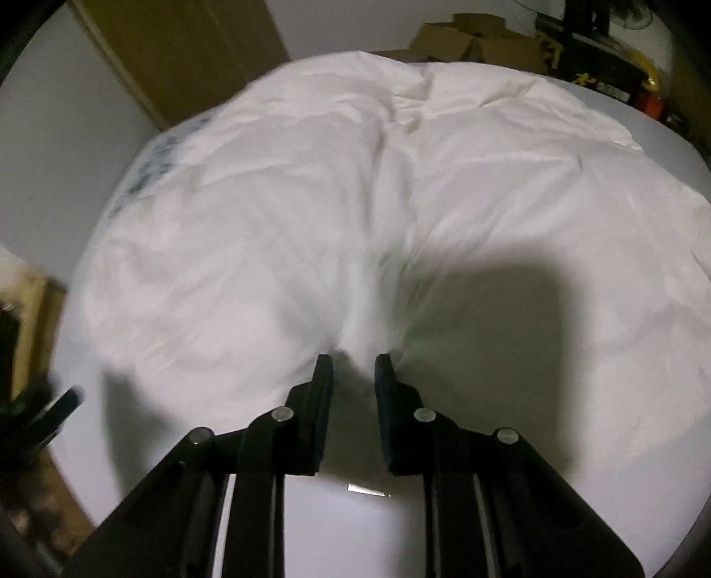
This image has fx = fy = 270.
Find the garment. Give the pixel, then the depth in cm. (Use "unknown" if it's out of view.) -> (276,213), 18.3cm
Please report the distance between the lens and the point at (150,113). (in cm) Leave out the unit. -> 49.0
